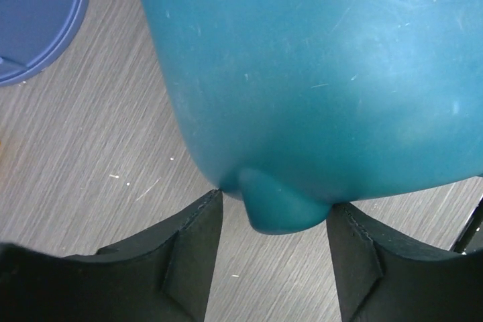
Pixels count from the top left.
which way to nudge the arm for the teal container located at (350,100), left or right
right
